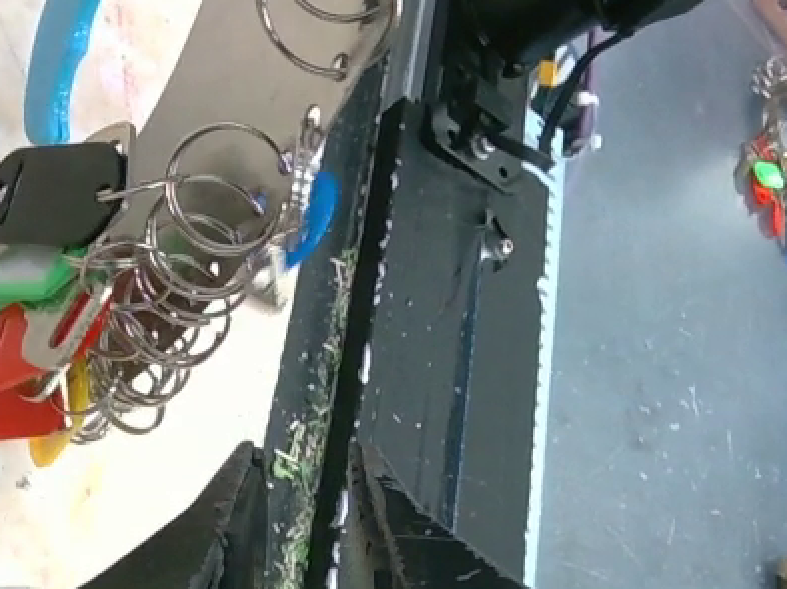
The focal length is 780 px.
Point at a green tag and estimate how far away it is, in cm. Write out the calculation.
Pixel: (10, 274)
Endpoints: (17, 246), (17, 302)
Apparent size = 302 - 246 = 56 px
Real size ~ 1.2 cm
Distance = focal length * real size / apparent size = 780 * 1.2 / 56 = 16.7 cm
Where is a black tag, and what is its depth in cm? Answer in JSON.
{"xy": [42, 202], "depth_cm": 16.2}
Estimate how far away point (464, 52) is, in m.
0.41
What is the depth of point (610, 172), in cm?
50.0
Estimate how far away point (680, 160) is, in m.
0.57
